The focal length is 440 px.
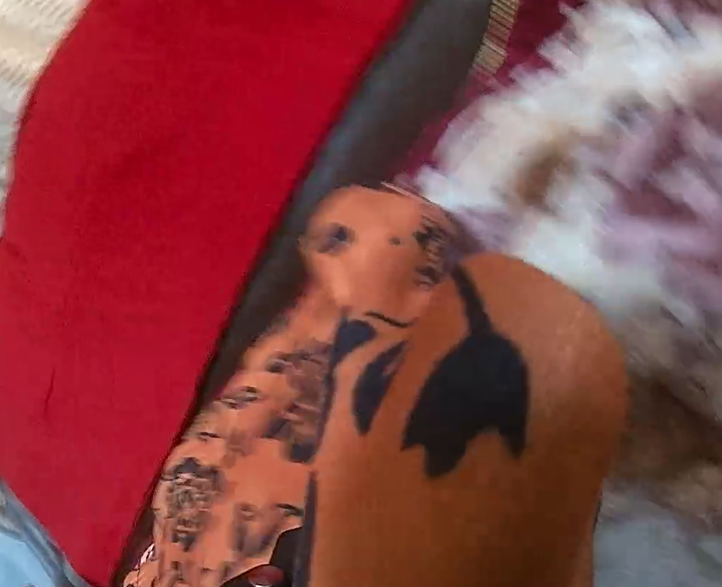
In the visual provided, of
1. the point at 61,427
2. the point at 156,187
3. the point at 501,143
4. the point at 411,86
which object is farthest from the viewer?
the point at 61,427

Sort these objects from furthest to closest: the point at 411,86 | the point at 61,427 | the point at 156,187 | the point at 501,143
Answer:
1. the point at 61,427
2. the point at 156,187
3. the point at 411,86
4. the point at 501,143

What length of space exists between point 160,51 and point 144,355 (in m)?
0.315

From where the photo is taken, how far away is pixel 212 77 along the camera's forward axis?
34.8 centimetres

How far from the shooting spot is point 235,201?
1.212 feet

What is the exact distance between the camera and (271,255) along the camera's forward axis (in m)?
0.371

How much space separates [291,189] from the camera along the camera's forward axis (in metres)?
0.355

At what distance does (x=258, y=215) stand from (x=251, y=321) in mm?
94

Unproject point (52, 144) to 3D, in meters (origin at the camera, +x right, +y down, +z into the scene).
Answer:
(-0.368, -0.198, 0.420)

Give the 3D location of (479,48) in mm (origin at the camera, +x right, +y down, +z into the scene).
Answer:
(86, -192, 296)

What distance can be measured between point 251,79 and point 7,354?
58.1 centimetres

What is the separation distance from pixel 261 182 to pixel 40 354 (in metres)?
0.434

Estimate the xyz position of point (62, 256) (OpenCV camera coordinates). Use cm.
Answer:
(-36.3, -6.2, 45.5)

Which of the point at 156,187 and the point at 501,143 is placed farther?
the point at 156,187

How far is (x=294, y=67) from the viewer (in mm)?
330

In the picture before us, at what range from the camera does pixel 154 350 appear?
429 millimetres

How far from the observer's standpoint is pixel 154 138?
0.379 metres

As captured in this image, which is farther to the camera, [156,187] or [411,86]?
[156,187]

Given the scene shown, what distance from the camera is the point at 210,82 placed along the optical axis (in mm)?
350

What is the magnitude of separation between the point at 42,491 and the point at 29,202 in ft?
1.666

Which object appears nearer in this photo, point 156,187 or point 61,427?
point 156,187

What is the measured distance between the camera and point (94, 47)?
368mm

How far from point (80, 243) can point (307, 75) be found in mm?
317
